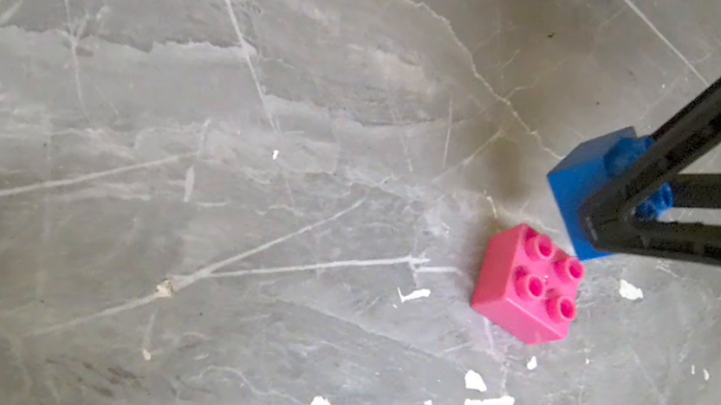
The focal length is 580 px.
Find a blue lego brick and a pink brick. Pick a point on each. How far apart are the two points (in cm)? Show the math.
Blue lego brick: pixel (601, 158), depth ≈ 19.7 cm
Pink brick: pixel (532, 277), depth ≈ 21.1 cm
Offset in the image plane ≈ 4.2 cm
Depth offset = 21.1 − 19.7 = 1.4 cm
Distance = √(offset in the image plane² + depth offset²) = √(4.2² + 1.4²) = 4.4 cm
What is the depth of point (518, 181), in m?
0.247
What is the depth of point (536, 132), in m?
0.258
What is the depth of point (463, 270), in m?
0.225
